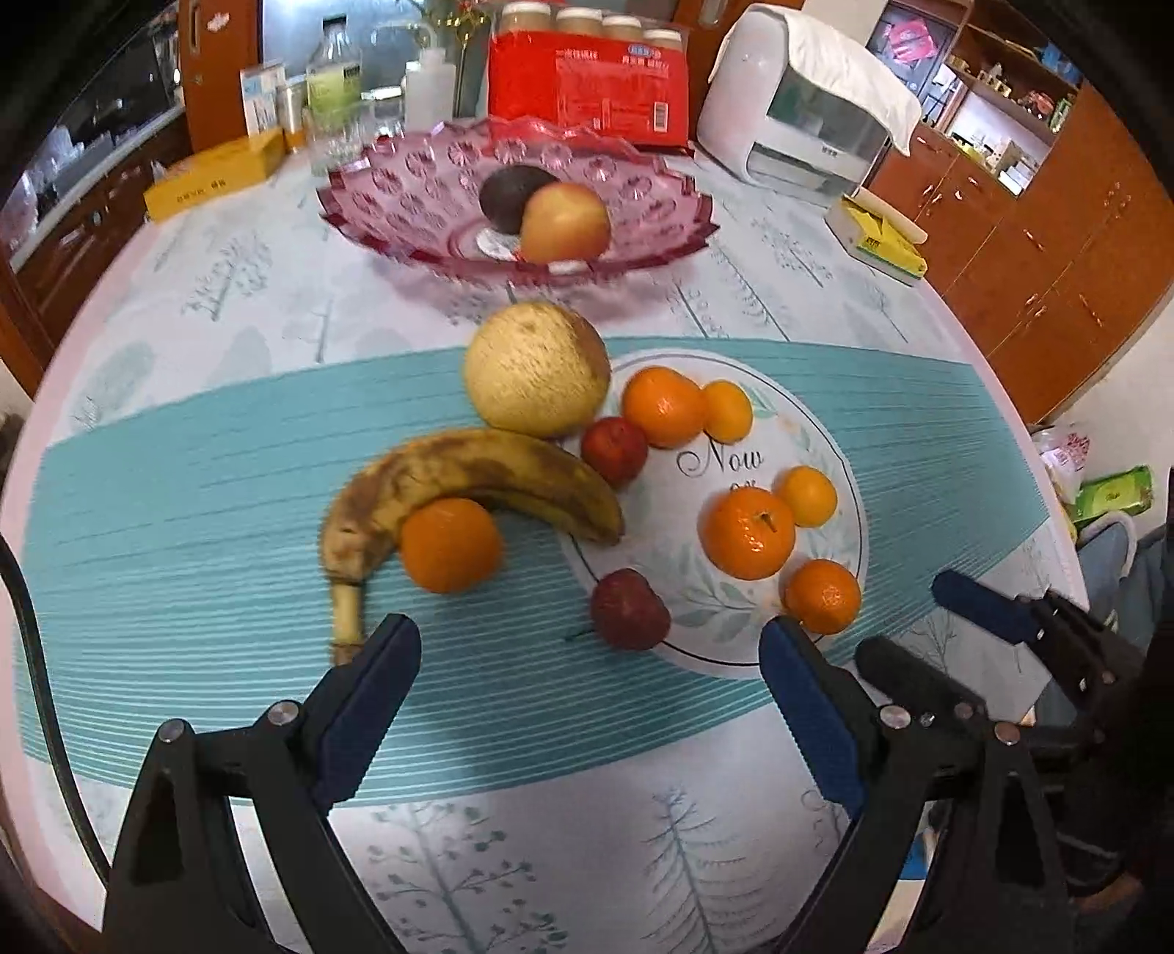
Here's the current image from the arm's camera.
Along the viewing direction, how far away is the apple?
The camera is 0.239 meters from the apple.
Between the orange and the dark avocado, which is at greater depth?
It's the dark avocado.
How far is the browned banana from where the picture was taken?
0.185 meters, roughly.
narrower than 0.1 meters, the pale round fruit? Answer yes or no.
Yes.
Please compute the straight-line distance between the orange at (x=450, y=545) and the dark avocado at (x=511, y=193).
Approximately 0.257 meters.
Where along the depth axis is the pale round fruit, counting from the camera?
0.176 meters or so.
